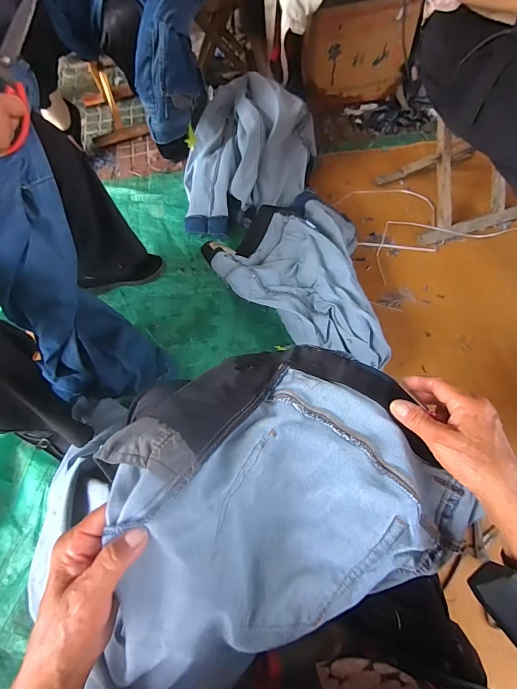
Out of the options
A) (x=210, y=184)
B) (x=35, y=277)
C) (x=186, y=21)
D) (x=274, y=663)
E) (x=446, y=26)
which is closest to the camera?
(x=274, y=663)

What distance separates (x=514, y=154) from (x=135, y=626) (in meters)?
0.817

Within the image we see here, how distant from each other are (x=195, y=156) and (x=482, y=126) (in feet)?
2.304

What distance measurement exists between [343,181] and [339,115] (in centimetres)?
31.6

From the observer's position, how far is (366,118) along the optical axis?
4.010 feet

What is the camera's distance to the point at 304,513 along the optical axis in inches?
12.83

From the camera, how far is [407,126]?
3.937 ft

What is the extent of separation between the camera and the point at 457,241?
38.91 inches

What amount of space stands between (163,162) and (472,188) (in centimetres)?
89.3

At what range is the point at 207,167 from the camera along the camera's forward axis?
990mm

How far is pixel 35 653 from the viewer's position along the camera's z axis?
0.747ft

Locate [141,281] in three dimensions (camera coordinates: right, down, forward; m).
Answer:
(-0.301, -0.159, 0.942)

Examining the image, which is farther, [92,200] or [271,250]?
[271,250]

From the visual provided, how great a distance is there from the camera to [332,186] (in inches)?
42.24

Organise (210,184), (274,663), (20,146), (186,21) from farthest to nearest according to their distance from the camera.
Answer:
1. (210,184)
2. (186,21)
3. (20,146)
4. (274,663)

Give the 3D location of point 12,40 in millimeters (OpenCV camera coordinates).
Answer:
(-310, -381, 471)

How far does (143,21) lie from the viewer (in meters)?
0.759

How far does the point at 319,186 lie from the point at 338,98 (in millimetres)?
397

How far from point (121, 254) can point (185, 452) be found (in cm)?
64.6

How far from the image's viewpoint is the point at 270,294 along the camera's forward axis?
0.805m

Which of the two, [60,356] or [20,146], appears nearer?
[20,146]

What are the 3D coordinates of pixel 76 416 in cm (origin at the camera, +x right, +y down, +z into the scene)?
(-35.1, 13.9, 69.4)

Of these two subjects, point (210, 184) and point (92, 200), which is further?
point (210, 184)
